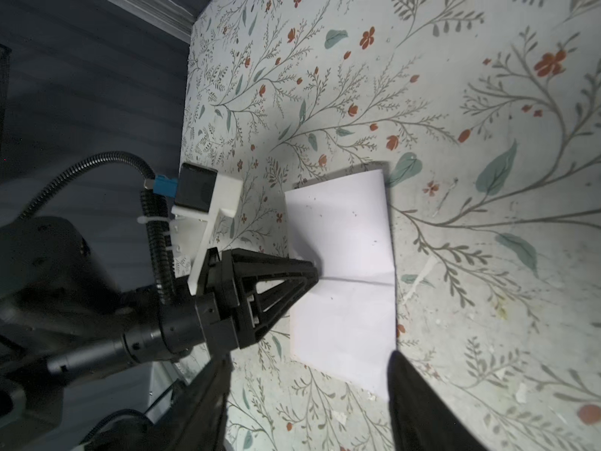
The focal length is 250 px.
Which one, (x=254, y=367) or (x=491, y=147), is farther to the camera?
(x=254, y=367)

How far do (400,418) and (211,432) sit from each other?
62mm

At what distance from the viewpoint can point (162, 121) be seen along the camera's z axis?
63.9cm

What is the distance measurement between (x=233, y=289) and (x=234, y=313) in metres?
0.024

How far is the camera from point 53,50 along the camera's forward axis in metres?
0.507

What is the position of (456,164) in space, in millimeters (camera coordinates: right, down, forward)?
(107, -39, 168)

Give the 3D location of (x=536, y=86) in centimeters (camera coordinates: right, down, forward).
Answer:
(13.6, -7.5, 13.9)

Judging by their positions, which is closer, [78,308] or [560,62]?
[560,62]

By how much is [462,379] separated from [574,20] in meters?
0.202

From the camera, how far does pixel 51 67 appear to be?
50.8 cm

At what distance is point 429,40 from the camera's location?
0.607ft

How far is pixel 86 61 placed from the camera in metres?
0.539

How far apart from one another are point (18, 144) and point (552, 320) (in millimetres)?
776

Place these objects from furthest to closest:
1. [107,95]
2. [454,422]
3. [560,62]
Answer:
[107,95]
[560,62]
[454,422]

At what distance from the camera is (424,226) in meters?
0.182

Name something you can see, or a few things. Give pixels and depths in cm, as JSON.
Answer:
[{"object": "letter", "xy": [348, 234], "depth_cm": 23.2}]

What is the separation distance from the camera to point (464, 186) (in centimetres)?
16.4

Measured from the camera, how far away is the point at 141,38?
59.6 cm
